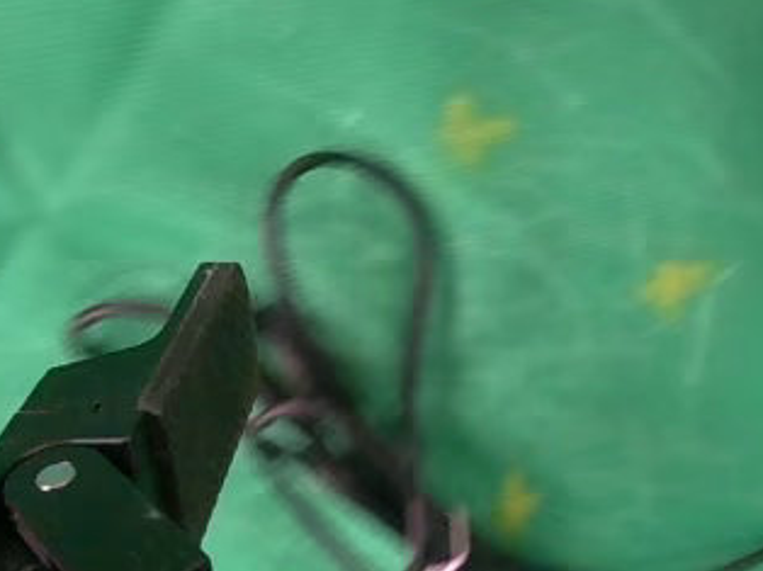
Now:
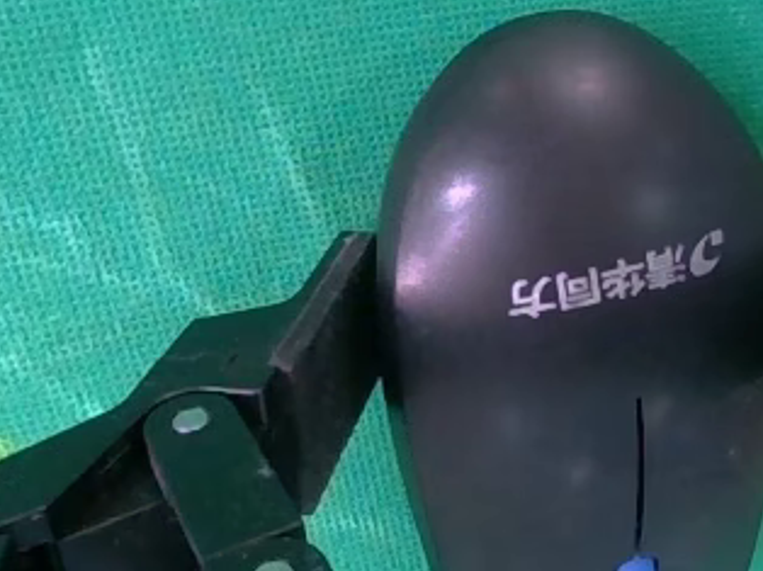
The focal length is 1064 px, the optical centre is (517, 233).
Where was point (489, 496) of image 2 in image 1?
out of view
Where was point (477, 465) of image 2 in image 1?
out of view
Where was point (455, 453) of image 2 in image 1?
out of view
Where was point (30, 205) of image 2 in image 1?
out of view
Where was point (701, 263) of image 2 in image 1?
out of view
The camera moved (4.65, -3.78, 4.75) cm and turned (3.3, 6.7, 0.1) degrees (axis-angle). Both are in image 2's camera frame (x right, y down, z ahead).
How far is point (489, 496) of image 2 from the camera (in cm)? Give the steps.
In image 1: out of view, so can't triangulate
Depth: about 14.1 cm
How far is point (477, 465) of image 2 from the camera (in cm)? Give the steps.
In image 1: out of view, so can't triangulate
Depth: about 13.9 cm
